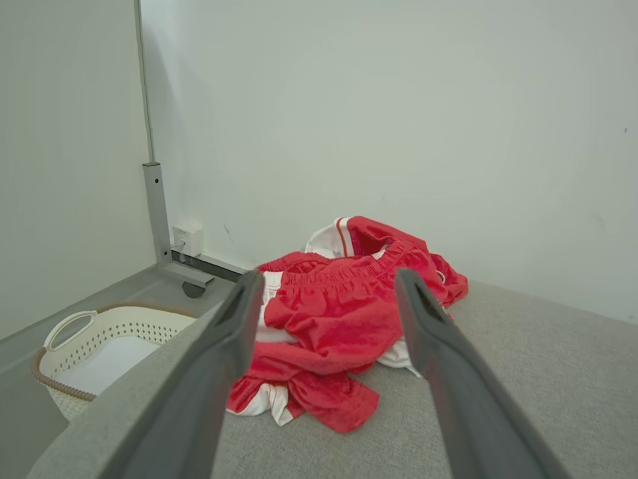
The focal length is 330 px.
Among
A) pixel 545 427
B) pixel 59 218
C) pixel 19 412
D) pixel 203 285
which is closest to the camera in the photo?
pixel 545 427

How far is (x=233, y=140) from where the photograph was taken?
898 millimetres

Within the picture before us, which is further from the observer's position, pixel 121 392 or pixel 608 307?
pixel 608 307

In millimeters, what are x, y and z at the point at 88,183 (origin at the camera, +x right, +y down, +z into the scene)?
(-531, -128, 749)

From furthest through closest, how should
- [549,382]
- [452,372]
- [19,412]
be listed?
[19,412] → [549,382] → [452,372]

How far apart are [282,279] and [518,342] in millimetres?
257

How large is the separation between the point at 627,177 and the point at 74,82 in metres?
1.09

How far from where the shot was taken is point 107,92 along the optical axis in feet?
2.45

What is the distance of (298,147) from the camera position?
2.706 feet

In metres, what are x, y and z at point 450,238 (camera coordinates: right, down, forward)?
(0.296, -0.002, 0.728)

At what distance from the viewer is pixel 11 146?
60.1cm

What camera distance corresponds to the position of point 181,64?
0.90 meters

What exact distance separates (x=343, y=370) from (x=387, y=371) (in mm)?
56

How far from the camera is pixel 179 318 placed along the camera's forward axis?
698 mm

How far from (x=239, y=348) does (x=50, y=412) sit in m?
0.80

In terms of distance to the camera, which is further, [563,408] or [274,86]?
[274,86]

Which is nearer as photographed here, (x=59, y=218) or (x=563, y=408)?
(x=563, y=408)

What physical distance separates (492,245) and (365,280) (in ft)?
1.69

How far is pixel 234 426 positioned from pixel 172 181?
3.133ft

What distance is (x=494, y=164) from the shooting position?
654 mm

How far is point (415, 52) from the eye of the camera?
66.2 centimetres

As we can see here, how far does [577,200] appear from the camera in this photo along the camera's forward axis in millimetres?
610

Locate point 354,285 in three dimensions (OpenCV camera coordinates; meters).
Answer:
(0.032, 0.041, 0.289)
